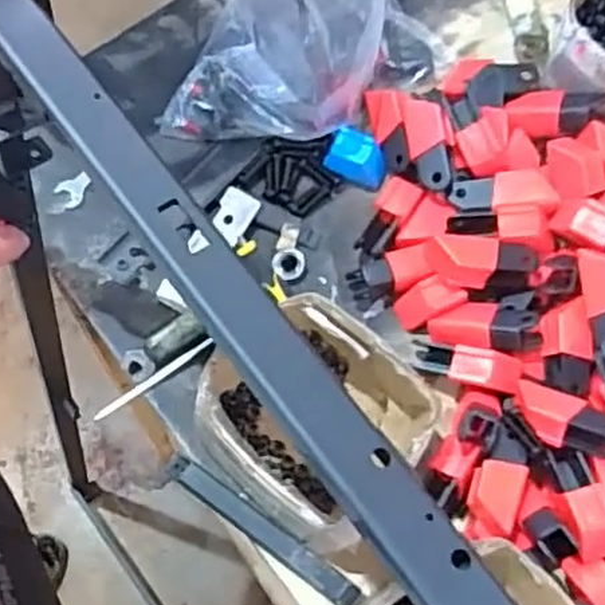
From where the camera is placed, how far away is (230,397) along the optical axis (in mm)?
630

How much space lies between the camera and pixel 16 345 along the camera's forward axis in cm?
146.1

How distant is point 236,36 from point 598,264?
38.2 cm

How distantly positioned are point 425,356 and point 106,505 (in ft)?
2.838

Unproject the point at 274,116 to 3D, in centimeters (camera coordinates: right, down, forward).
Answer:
(-2.7, -15.6, 70.8)

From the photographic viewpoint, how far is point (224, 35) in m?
0.770

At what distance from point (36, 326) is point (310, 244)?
0.395 metres

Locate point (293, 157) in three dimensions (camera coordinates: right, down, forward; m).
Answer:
(-0.011, -0.124, 0.726)

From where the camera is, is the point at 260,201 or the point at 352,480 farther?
the point at 260,201

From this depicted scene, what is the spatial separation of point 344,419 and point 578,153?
450 millimetres

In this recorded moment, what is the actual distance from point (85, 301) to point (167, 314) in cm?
7.4

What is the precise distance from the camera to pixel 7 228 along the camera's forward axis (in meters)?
0.591

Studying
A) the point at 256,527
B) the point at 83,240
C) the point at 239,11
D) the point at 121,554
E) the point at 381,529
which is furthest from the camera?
the point at 121,554

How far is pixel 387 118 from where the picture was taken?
0.726 meters

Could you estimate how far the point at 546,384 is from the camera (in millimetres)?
644

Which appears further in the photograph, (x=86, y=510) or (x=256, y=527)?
(x=86, y=510)

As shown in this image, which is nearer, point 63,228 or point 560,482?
point 560,482

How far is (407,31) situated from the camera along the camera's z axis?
0.767 metres

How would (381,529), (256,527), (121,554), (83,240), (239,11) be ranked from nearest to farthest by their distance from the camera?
(381,529), (256,527), (83,240), (239,11), (121,554)

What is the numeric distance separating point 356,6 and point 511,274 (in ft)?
1.029

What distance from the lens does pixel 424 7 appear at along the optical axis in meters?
0.808

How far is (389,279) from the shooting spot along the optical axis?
0.677 metres

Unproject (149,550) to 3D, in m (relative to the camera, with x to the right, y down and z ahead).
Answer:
(-0.268, 0.435, 1.316)
